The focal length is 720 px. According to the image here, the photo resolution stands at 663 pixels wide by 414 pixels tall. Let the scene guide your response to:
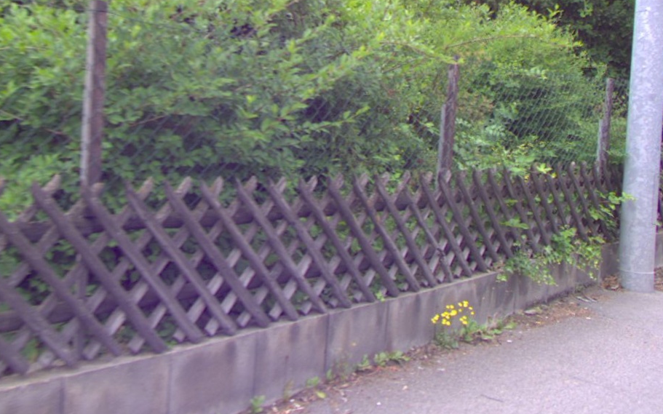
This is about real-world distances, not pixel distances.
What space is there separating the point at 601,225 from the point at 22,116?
4945 millimetres

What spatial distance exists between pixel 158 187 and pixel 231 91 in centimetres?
78

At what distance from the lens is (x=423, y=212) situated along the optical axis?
172 inches

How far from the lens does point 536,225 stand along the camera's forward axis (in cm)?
556

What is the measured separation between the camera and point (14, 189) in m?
2.60

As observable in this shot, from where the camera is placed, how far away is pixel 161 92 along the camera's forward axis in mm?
3203

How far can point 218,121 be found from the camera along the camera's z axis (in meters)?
3.55

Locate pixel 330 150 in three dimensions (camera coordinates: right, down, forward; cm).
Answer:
(-2, -36, 477)

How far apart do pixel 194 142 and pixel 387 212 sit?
128cm

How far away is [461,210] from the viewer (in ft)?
16.4

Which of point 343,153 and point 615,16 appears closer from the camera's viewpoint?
point 343,153

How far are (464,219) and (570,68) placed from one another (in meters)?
3.14

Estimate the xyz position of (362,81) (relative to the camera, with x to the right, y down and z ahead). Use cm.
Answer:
(20, -81, 486)

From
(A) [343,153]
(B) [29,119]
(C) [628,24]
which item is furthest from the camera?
(C) [628,24]

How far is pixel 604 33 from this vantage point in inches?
337

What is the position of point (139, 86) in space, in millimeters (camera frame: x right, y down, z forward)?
(-897, -535, 3255)

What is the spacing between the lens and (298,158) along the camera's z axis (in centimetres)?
478

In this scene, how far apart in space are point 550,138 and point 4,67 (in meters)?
4.99

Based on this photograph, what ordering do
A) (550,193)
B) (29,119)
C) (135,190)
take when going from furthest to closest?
(550,193), (135,190), (29,119)

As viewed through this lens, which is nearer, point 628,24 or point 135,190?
point 135,190

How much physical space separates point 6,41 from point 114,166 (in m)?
0.82

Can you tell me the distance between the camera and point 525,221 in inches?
203
